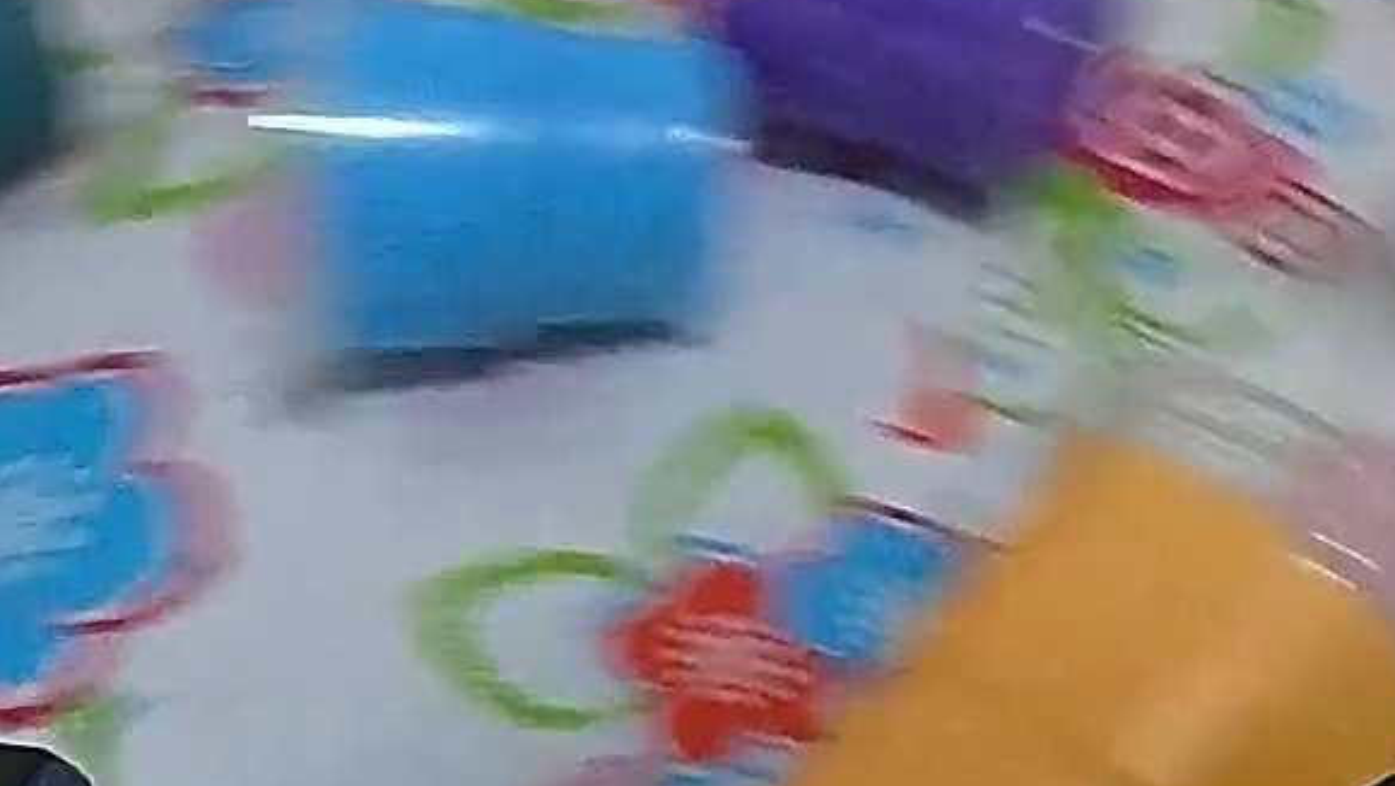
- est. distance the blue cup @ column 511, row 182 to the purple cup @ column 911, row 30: 86 mm
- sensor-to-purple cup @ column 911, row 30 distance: 280 mm
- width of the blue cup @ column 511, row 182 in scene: 76 mm
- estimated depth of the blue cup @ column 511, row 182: 248 mm
